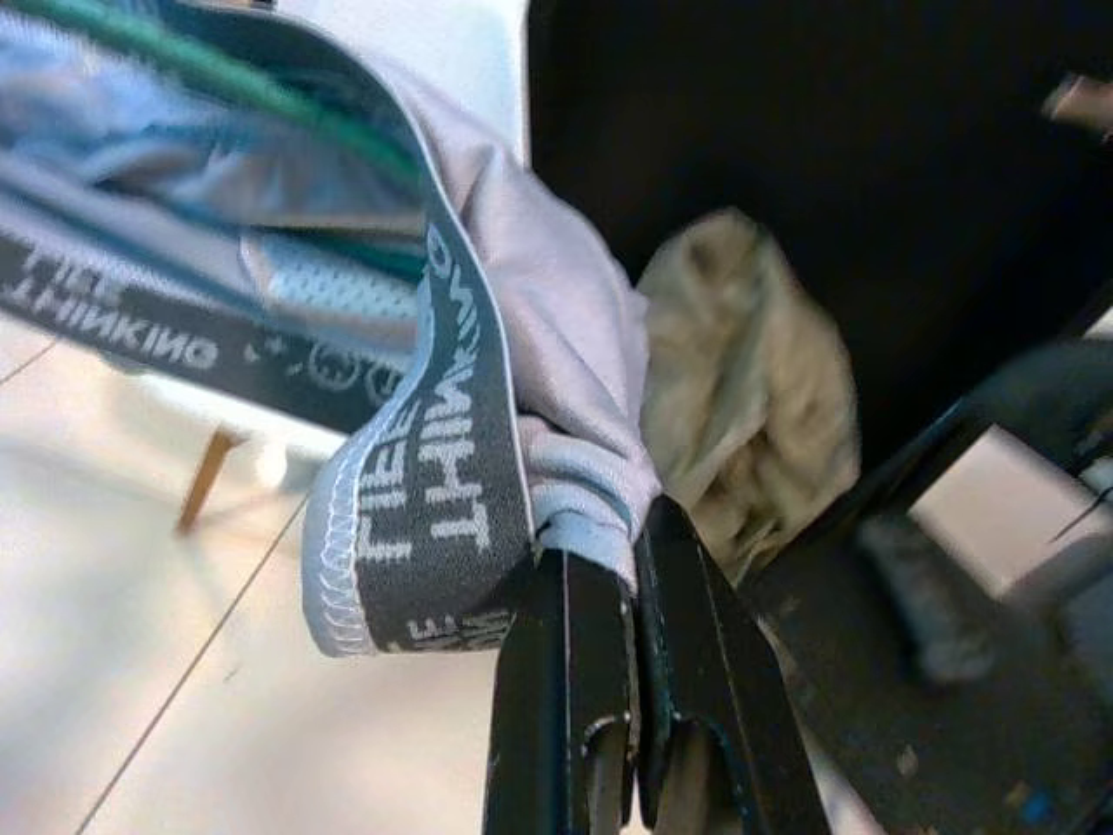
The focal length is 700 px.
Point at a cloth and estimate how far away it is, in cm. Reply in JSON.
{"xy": [748, 413], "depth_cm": 83.1}
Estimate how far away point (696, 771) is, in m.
0.066
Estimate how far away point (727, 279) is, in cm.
94.7
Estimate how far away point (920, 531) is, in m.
0.877
